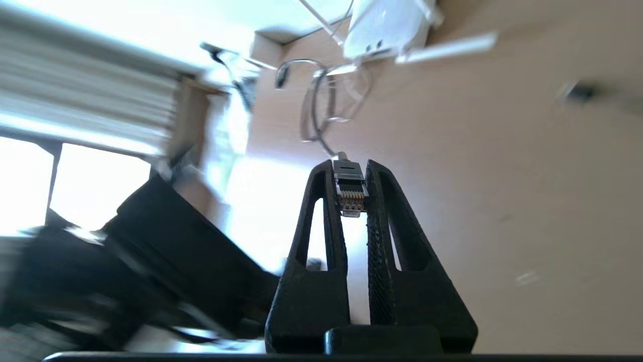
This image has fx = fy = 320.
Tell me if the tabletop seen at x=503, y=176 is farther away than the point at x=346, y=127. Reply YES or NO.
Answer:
NO
